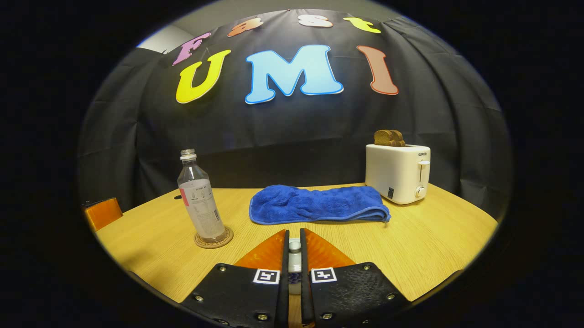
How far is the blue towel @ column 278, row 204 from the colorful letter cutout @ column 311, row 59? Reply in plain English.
approx 23.6 inches
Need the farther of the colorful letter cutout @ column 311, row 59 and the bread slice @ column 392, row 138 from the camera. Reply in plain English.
The colorful letter cutout is the more distant one.
